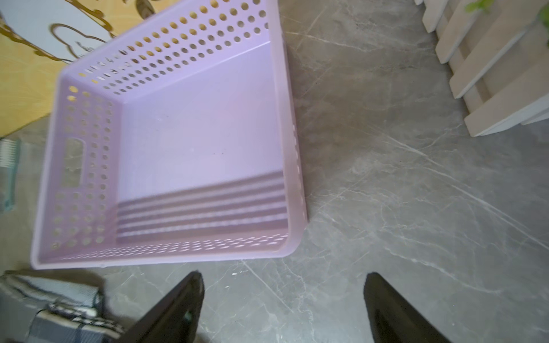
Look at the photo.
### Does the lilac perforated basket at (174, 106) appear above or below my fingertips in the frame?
Above

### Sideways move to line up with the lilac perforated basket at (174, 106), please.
Left: 16.9 centimeters

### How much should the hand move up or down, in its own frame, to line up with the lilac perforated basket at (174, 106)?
Up: 3.9 centimeters

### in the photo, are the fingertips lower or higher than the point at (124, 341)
Higher

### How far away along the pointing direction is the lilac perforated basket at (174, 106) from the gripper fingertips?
Around 25.3 centimeters

